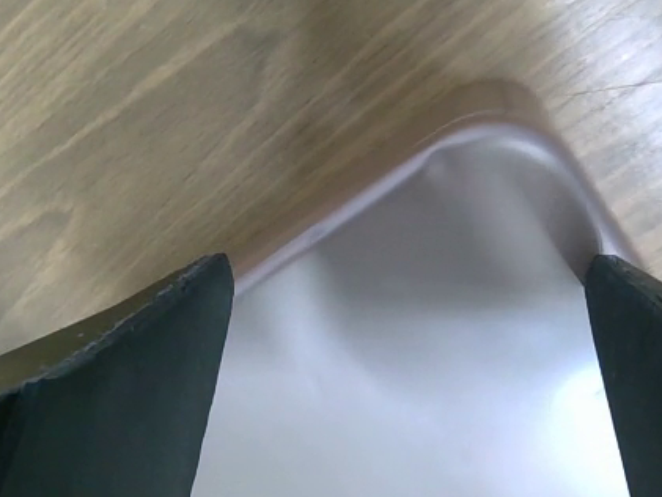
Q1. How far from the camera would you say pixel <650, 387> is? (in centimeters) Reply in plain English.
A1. Depth: 11.0 centimetres.

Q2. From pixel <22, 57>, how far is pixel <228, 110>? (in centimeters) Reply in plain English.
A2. 7.3 centimetres

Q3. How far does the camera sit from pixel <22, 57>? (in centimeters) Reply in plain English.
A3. Looks like 22.2 centimetres.

